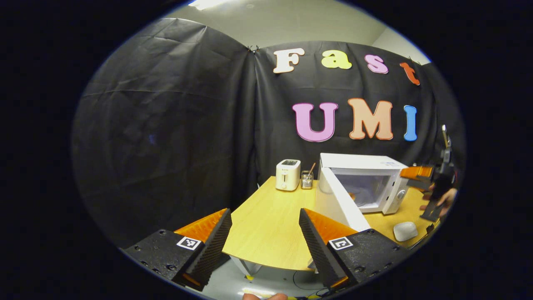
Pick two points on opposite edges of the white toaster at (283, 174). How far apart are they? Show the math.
Actual size ≈ 13.6 cm
Edges: (275, 174), (299, 175)
Apparent size = √((299 − 275)² + (175 − 174)²) = 24 px
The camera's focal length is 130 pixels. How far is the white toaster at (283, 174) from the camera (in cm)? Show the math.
Depth = focal length × actual size ÷ apparent size = 130 × 13.6 ÷ 24 = 73.7 cm
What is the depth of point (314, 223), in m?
0.107
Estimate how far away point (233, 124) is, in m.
0.775
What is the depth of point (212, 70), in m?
0.585
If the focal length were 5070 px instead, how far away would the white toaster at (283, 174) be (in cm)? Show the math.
Depth = focal length × actual size ÷ apparent size = 5070 × 13.6 ÷ 24 = 2873.0 cm
